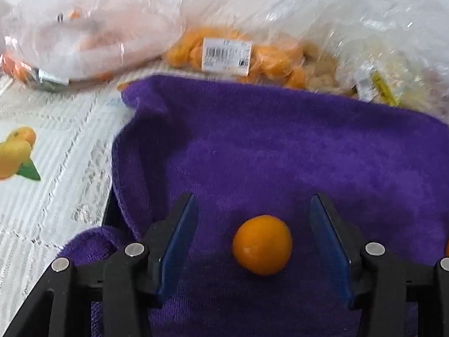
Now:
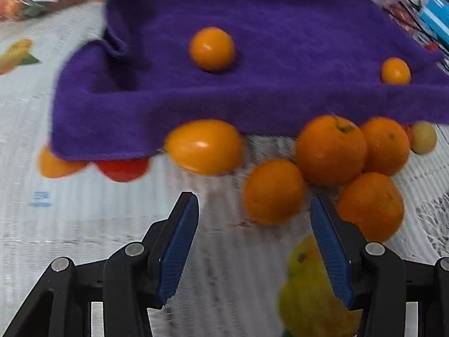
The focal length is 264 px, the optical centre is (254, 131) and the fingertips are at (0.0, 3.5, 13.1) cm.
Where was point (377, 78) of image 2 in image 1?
[441, 251]
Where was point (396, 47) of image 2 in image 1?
out of view
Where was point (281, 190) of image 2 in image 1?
out of view
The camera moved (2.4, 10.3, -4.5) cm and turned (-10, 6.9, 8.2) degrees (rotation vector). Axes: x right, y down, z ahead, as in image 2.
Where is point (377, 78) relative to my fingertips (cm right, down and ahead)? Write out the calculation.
Same point in image 1: (441, 251)
Lens distortion: too large to triangulate
Depth by eye ~ 24.5 cm
Right of the camera ~ 12.6 cm
Down from the camera ~ -5.4 cm
Offset = (right, down, depth) - fingertips = (12.6, -5.4, 24.5) - (0.0, 3.5, 13.1) = (12.6, -8.9, 11.4) cm
Between the fingers? no
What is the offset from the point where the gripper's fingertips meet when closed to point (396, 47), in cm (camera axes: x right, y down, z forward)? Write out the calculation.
Same point in image 1: out of view, so can't triangulate
Depth by eye ~ 27.7 cm
Right of the camera ~ 17.3 cm
Down from the camera ~ -10.3 cm
Offset = (right, down, depth) - fingertips = (17.3, -10.3, 27.7) - (0.0, 3.5, 13.1) = (17.3, -13.8, 14.6) cm
Between the fingers? no
